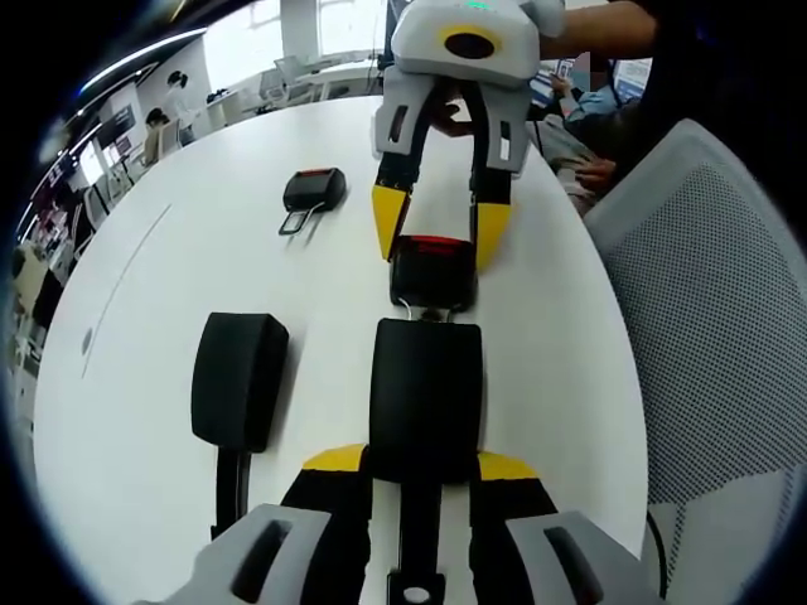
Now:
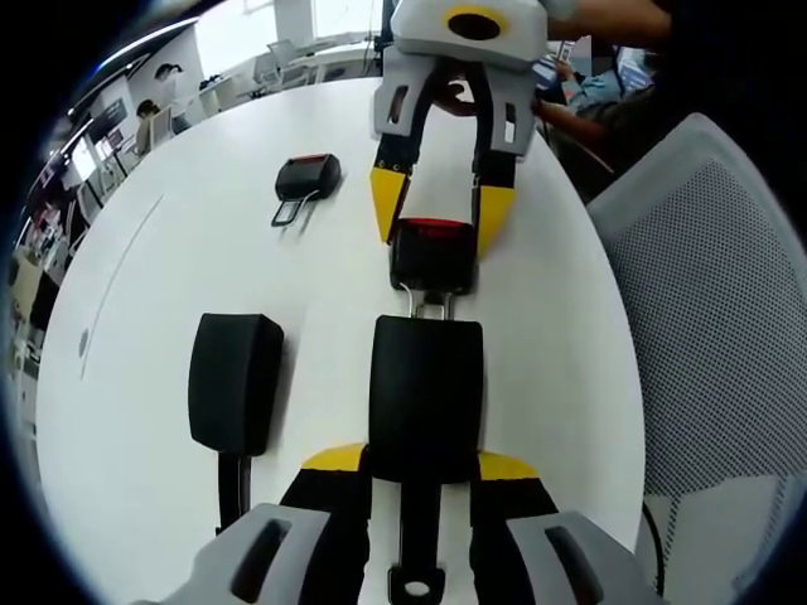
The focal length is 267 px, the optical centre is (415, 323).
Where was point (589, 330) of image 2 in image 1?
[586, 336]
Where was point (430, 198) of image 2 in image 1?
[429, 217]
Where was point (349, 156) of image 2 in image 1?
[354, 171]
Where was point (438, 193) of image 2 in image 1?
[436, 212]
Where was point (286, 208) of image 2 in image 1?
[293, 218]
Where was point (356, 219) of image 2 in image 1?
[360, 231]
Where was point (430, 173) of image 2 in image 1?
[431, 188]
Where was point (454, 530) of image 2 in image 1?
[454, 533]
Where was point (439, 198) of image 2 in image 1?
[437, 217]
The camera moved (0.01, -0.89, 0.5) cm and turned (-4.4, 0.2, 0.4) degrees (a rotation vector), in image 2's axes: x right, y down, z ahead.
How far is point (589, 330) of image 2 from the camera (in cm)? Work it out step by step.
Same point in image 1: (586, 336)
Lens distortion: too large to triangulate
Estimated depth: about 15.9 cm
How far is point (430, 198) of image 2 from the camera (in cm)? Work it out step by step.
Same point in image 1: (429, 217)
Lens distortion: too large to triangulate
Estimated depth: about 20.2 cm
